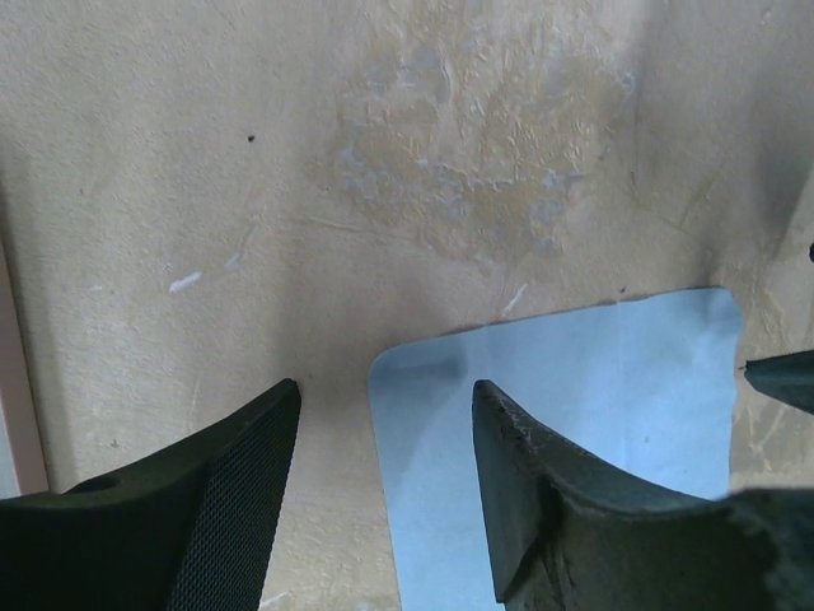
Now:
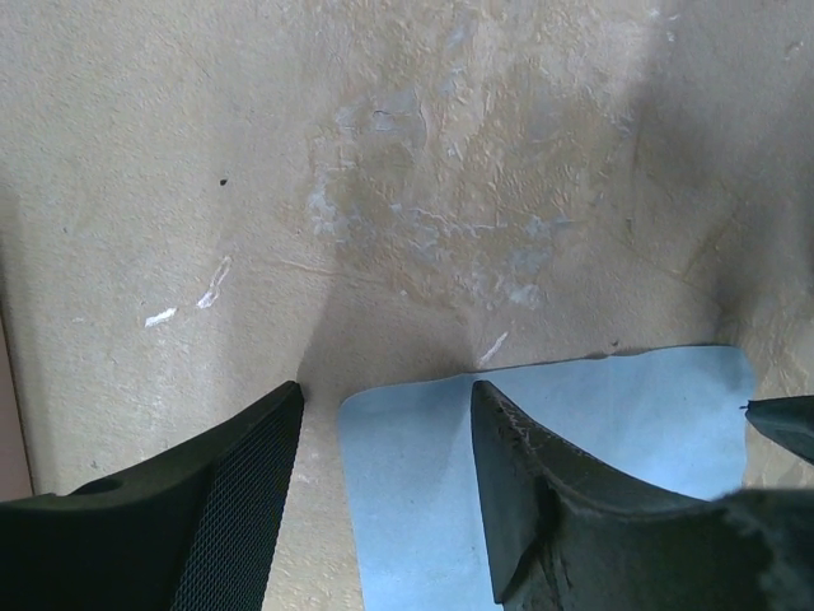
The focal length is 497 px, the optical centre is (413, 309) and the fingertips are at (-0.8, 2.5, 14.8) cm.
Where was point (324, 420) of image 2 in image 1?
[355, 379]
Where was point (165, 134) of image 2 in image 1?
[190, 88]
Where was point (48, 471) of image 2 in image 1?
[64, 455]
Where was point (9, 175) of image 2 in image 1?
[18, 132]
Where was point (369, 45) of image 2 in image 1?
[394, 1]
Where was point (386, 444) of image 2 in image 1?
[415, 400]
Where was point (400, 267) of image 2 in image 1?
[426, 222]
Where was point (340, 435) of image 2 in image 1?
[370, 395]
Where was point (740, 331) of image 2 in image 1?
[728, 274]
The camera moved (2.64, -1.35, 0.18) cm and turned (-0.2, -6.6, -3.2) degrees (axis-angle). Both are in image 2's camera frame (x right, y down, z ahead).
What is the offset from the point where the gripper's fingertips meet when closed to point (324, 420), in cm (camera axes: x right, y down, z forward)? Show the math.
Match in image 1: (355, 379)
Lens distortion: small
Without the rotation = (355, 379) rotated by (0.2, 6.6, 3.2) degrees = (409, 375)
Parallax in x = 409 - 324 = 85 px
Pixels from centre = 409 - 413 = -4 px
Depth = (focal length * move right - pixels from centre * move ahead) / parallax = (497 * 2.64 - (-4) * 0.18) / 85 = (1312.08 - (-0.72)) / 85 = 1312.8 / 85 = 15.4 cm
Right of the camera = (x - centre x) * depth / focal length = (324 - 413) * 15.4 / 497 = -2.8 cm
Down from the camera = (y - centre y) * depth / focal length = (420 - 309) * 15.4 / 497 = 3.4 cm
From the fingertips = (right, down, depth) - fingertips = (-2.8, 3.4, 15.4) - (-0.8, 2.5, 14.8) = (-2.0, 0.9, 0.6) cm
Between the fingers? maybe
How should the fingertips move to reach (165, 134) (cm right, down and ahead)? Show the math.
Match in image 1: (190, 88)
Lens distortion: small
Without the rotation = (190, 88) rotated by (0.2, 6.6, 3.2) degrees = (267, 85)
Parallax in x = 267 - 165 = 102 px
Pixels from centre = 267 - 413 = -146 px
Depth = (focal length * move right - pixels from centre * move ahead) / parallax = (497 * 2.64 - (-146) * 0.18) / 102 = (1312.08 - (-26.28)) / 102 = 1338.36 / 102 = 13.1 cm
Right of the camera = (x - centre x) * depth / focal length = (165 - 413) * 13.1 / 497 = -6.5 cm
Down from the camera = (y - centre y) * depth / focal length = (134 - 309) * 13.1 / 497 = -4.6 cm
From the fingertips = (right, down, depth) - fingertips = (-6.5, -4.6, 13.1) - (-0.8, 2.5, 14.8) = (-5.7, -7.1, -1.7) cm
Between the fingers? no
